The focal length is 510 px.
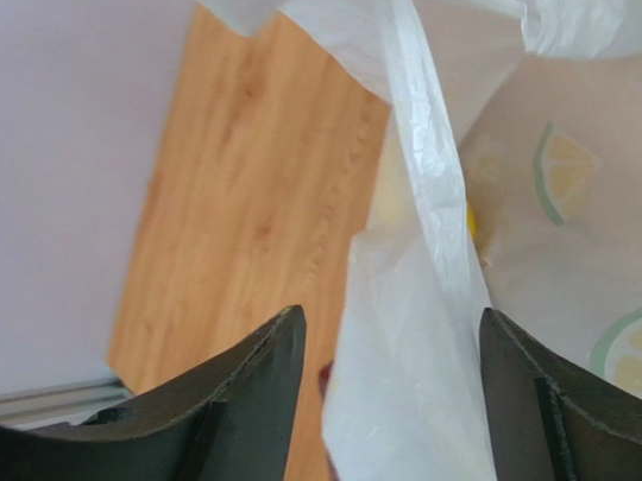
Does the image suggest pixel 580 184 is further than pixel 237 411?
Yes

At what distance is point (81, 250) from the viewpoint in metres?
0.700

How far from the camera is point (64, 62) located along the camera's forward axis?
2.004 feet

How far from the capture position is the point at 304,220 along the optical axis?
20.62 inches

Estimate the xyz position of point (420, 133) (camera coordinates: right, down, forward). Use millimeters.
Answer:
(28, -30, 143)

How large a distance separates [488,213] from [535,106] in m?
0.084

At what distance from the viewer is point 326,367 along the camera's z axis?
17.75 inches

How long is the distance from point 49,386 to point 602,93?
74.9 centimetres

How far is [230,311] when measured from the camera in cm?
59.5

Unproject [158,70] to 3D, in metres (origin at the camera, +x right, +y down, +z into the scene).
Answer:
(-0.199, -0.212, 0.682)

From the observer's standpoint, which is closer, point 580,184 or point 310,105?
point 580,184

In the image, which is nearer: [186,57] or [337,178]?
[337,178]

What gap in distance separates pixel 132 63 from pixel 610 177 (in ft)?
1.840

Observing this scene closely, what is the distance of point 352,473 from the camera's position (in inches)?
11.55

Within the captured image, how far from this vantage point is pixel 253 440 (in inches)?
3.87

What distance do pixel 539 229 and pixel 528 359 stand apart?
10.95 inches

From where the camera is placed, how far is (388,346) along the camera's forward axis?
0.297 meters

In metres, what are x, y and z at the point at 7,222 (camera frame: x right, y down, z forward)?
(-0.348, -0.019, 0.632)

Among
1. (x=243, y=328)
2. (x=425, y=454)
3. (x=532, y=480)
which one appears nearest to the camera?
(x=532, y=480)

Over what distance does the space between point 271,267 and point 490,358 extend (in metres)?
0.435

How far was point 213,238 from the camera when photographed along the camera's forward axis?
0.623m

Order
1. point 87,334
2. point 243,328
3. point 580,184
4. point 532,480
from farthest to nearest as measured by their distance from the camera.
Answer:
point 87,334 > point 243,328 > point 580,184 > point 532,480

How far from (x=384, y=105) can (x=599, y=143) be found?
0.651 feet
